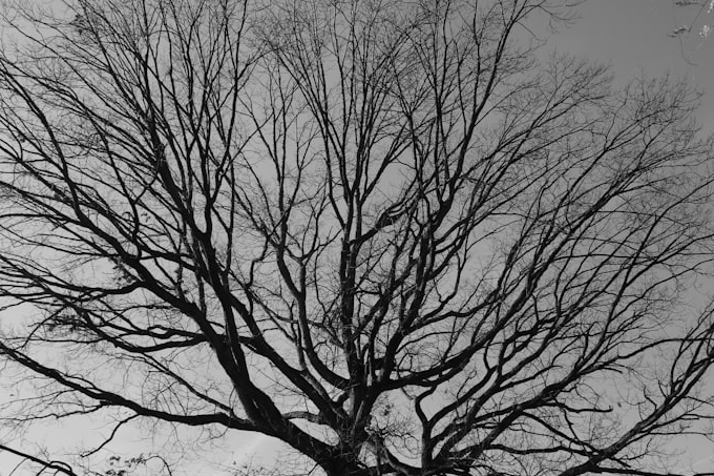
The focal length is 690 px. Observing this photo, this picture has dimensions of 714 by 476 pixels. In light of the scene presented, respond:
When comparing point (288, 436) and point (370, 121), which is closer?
point (288, 436)

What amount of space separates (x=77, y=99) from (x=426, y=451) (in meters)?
6.44

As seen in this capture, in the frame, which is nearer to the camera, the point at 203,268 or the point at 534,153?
the point at 203,268

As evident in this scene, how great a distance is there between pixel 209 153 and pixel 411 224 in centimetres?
294

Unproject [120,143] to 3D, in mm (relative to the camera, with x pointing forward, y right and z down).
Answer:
(9553, -3231, -1292)

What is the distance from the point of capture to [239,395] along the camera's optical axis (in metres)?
8.70

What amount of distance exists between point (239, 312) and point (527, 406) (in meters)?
3.85

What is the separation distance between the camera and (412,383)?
9653 millimetres

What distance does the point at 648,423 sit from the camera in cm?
842

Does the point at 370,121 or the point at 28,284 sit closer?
the point at 28,284

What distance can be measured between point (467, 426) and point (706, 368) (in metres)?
3.13

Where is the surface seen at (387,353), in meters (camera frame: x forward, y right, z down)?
(8.73, 0.40, 1.47)

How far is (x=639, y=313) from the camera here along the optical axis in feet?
31.0

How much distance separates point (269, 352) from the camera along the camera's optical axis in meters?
8.79

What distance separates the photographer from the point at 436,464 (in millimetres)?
8173

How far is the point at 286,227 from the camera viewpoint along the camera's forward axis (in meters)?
10.0

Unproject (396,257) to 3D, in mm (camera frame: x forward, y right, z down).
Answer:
(9734, 563, 283)

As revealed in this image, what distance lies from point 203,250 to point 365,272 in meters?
2.52

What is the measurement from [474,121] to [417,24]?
5.51 ft

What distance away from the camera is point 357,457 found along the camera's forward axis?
28.8ft

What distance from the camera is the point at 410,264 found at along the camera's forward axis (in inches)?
362
